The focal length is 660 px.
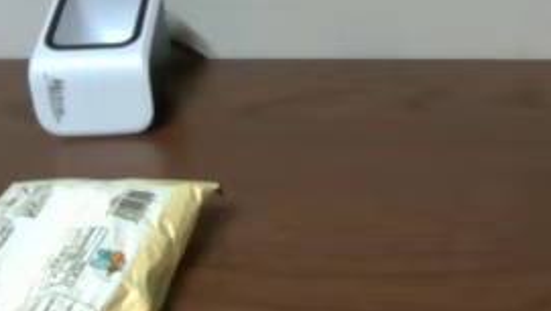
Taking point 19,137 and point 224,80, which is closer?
point 19,137

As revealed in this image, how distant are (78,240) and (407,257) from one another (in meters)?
0.171

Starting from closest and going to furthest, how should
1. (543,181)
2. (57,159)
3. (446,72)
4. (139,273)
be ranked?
(139,273)
(543,181)
(57,159)
(446,72)

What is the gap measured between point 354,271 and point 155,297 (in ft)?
0.340

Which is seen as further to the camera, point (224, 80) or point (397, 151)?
point (224, 80)

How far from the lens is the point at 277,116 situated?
1.697 feet

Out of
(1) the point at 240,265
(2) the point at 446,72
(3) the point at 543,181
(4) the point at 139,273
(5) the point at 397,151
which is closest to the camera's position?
(4) the point at 139,273

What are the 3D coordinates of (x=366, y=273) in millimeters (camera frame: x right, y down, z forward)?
(50, 63, 351)

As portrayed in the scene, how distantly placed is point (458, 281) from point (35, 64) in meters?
0.330

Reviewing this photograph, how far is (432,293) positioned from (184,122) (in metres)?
0.259

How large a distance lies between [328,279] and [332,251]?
2.4 centimetres

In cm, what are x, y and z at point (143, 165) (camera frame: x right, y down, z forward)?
(-8.9, 0.7, 47.3)

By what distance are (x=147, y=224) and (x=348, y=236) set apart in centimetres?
11.3

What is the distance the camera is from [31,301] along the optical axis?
1.007 feet

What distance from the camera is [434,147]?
45.5 cm

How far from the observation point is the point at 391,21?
57.0cm

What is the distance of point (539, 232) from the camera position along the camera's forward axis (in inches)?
14.32

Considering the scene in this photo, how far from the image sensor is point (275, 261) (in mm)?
370

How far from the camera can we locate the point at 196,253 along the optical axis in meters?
0.384

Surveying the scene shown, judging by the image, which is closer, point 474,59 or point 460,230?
point 460,230

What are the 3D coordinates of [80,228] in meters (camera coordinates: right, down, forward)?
(-0.096, 0.037, 0.345)

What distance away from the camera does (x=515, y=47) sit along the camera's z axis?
560 mm

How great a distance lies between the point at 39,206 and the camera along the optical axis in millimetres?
372
